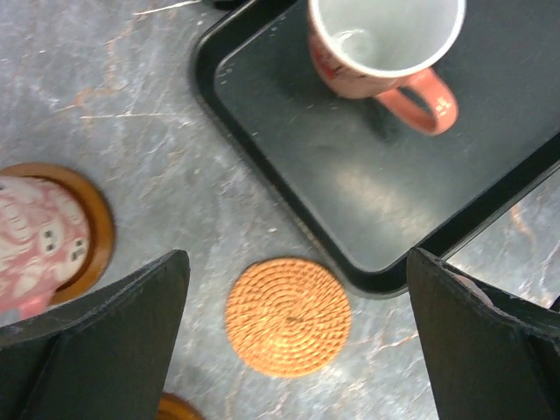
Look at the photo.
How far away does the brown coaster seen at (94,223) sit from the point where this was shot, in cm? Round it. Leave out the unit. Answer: 29
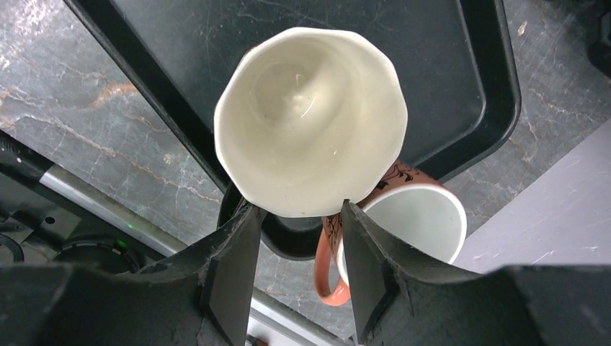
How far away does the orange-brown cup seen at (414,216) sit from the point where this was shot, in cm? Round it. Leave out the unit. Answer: 20
